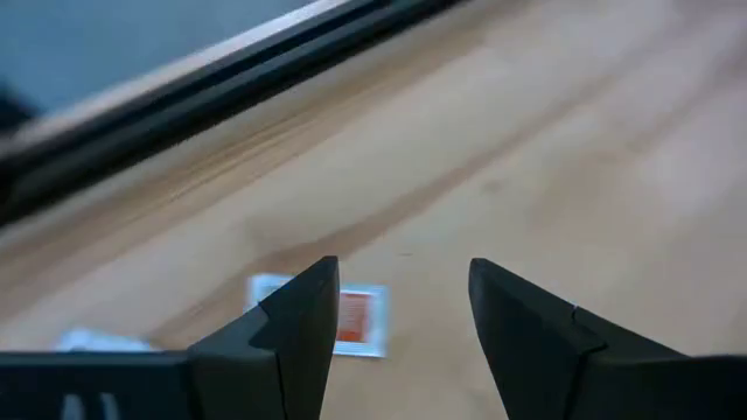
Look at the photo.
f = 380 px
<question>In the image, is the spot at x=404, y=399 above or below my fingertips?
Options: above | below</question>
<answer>below</answer>
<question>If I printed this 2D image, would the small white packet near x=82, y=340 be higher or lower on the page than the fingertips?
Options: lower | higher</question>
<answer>lower</answer>
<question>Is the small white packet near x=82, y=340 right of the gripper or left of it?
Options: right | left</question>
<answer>left</answer>
